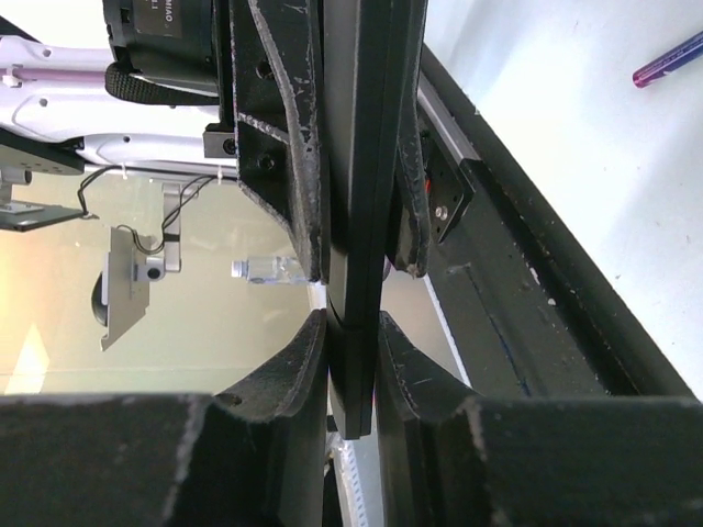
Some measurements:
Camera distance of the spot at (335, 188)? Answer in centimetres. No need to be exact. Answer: 9 cm
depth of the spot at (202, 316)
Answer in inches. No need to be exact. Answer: 48 in
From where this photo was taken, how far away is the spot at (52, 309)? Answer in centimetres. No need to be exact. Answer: 113 cm
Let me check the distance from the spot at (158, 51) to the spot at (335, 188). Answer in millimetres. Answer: 168 mm
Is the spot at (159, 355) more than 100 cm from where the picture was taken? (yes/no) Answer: Yes
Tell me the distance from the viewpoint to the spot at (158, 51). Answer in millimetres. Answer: 204 mm
